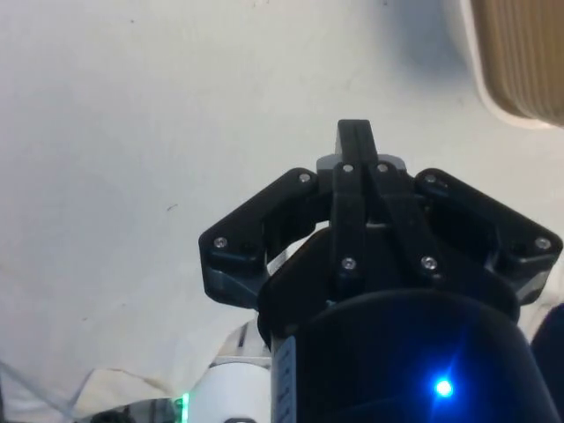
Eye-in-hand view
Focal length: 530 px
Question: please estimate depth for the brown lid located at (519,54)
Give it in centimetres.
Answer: 40.7 centimeters

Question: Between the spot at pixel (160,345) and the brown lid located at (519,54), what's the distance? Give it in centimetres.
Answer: 60.7 centimeters

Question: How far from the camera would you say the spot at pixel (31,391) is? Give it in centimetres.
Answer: 81.7 centimeters

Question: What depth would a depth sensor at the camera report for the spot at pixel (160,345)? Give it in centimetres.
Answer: 78.8 centimeters

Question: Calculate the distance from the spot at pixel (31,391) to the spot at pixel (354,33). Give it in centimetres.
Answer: 69.3 centimeters

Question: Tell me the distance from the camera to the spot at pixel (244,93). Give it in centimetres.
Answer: 57.6 centimeters

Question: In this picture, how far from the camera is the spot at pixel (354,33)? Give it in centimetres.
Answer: 54.8 centimeters

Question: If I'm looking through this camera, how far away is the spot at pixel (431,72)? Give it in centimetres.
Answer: 57.9 centimeters

